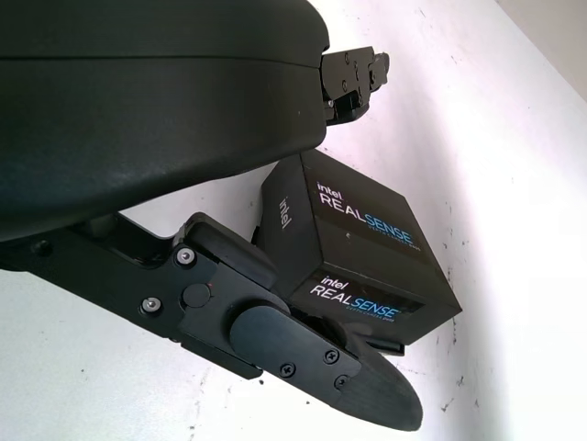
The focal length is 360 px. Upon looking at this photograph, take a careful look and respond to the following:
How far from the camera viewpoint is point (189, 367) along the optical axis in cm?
17.4

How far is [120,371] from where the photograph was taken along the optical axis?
0.16m

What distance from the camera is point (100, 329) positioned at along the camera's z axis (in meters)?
0.16

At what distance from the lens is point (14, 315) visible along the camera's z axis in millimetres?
146

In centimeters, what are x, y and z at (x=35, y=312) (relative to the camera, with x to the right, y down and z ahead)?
(-10.9, 4.0, 15.0)

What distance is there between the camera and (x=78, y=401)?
0.15 metres

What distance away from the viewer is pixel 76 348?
0.15 meters

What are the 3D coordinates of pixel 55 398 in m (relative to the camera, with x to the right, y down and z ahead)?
(-0.095, 0.073, 0.143)

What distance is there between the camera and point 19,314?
147 millimetres

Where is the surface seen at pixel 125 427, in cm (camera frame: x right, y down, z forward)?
(-7.1, 8.9, 15.1)

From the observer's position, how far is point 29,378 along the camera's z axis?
0.463 ft

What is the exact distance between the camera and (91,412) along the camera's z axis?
0.15 m
